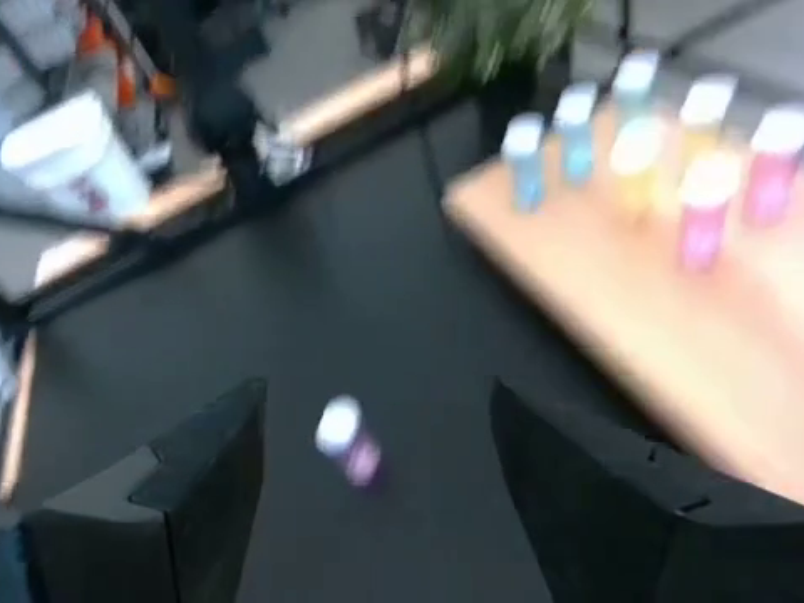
The straight-line distance between the gripper tips and the pink bottle at [786, 126] is 37 cm.
